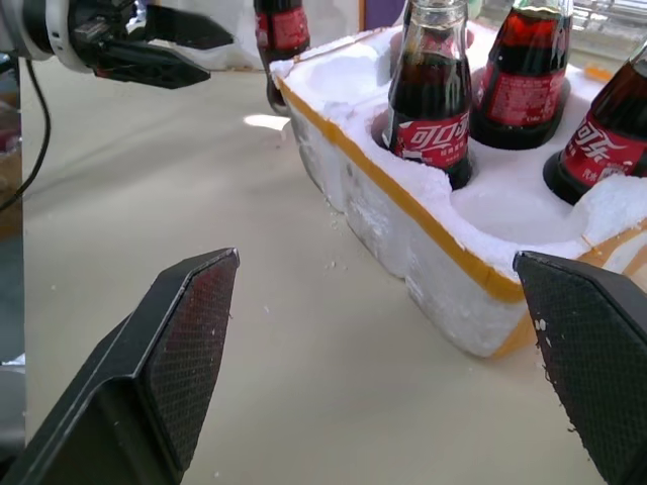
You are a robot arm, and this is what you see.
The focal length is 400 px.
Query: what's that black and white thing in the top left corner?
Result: it looks like another robot arm with a black gripper.
Query: Please determine how far apart the crate at [426, 254] and point [131, 43] are. Give it in inches.
Result: Approximately 10.3 inches
Query: Say which is nearer to the lens: the crate at [426, 254] or point [32, 220].
Result: The crate at [426, 254]
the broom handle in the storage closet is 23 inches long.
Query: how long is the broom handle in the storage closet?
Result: the broom handle is 23 inches long.
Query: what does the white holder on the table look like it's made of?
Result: it looks like it's made of styrofoam.
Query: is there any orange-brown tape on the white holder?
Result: yes, there is
